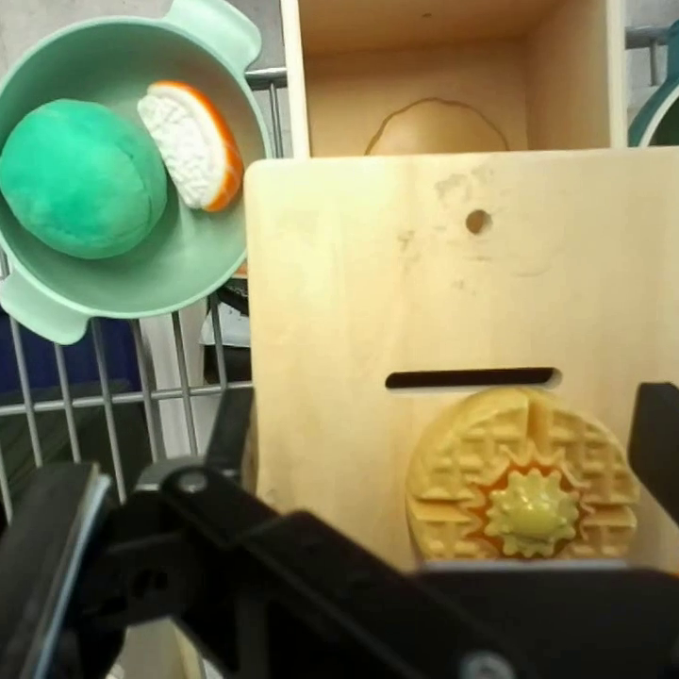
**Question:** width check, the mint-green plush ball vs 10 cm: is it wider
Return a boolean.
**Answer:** false

